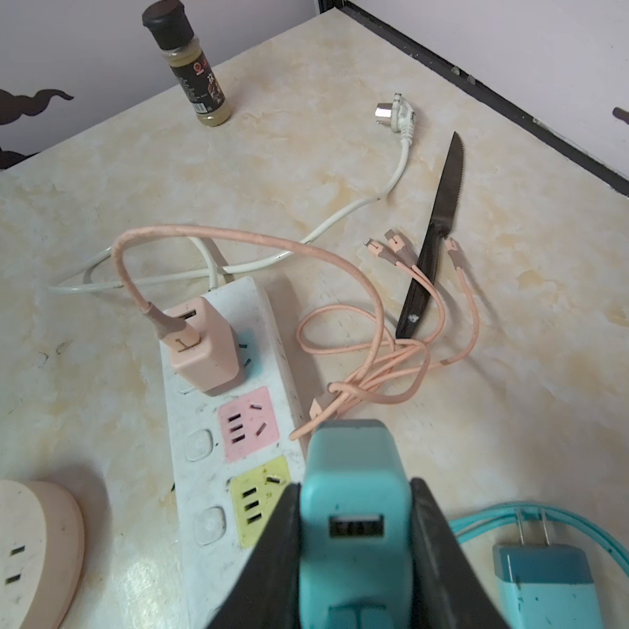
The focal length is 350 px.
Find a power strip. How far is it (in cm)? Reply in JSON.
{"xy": [220, 518], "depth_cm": 19.3}
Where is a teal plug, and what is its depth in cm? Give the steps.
Position in the image: (357, 582)
Edges: (301, 524), (409, 524)
Apparent size = 409 - 301 = 108 px
Physical size: about 2.5 cm
Depth = focal length * physical size / apparent size = 350 * 2.5 / 108 = 8.1 cm
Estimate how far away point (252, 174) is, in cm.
36.6
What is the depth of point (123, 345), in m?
0.289
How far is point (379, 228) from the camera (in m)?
0.312
